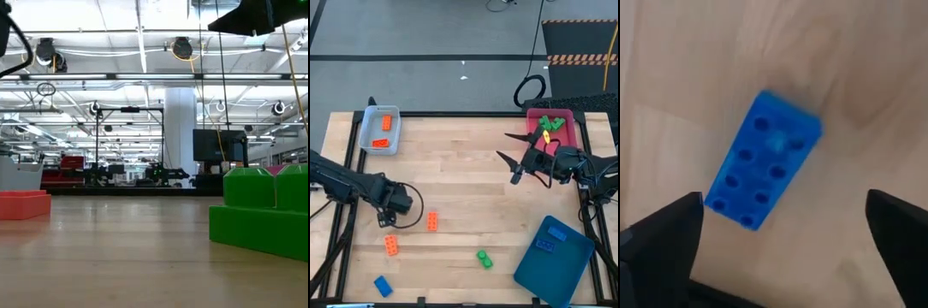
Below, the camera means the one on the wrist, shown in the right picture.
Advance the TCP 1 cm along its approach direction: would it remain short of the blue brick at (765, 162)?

yes

